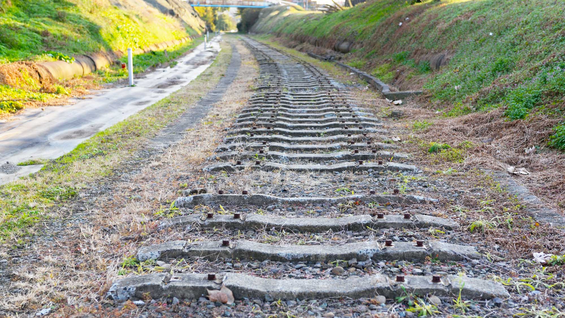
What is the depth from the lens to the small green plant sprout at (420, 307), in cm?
273.8
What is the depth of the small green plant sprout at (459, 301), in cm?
279.7
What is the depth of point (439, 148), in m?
6.367
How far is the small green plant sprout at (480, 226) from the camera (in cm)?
391.6
